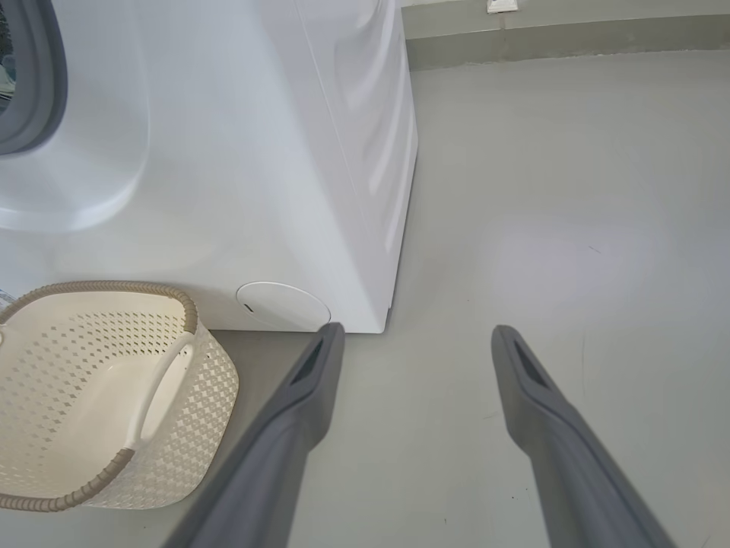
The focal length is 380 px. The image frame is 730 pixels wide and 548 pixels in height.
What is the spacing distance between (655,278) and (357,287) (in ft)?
1.17

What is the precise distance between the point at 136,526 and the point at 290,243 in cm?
34.1

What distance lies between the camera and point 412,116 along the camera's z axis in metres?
0.59

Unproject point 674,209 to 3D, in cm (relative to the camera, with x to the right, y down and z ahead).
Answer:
(42.3, -8.8, 45.9)

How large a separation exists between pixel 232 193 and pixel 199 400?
212mm

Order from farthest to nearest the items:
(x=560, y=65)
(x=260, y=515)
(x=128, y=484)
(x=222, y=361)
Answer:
(x=560, y=65) > (x=222, y=361) > (x=128, y=484) > (x=260, y=515)

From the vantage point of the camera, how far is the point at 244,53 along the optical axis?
0.665 feet

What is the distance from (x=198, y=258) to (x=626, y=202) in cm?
54.9

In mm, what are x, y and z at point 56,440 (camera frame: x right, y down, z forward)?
(-378, 204, 482)

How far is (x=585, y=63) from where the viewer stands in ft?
2.37

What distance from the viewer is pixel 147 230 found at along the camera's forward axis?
13.72 inches

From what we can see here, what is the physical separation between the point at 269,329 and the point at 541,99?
2.116 feet

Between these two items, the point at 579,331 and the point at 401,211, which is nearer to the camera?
the point at 579,331

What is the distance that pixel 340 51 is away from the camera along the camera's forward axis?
0.29 metres

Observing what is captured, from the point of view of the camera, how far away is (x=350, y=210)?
12.84 inches

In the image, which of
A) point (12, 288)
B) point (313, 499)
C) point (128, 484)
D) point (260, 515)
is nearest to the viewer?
point (260, 515)

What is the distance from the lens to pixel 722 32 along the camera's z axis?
0.64m

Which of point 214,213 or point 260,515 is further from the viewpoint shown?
point 214,213

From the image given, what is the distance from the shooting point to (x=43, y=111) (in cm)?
27.8

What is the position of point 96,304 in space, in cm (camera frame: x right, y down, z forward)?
(-31.2, 3.6, 46.4)

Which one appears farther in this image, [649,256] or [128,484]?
[649,256]

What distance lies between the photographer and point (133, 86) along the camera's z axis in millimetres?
247

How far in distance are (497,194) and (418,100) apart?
334mm
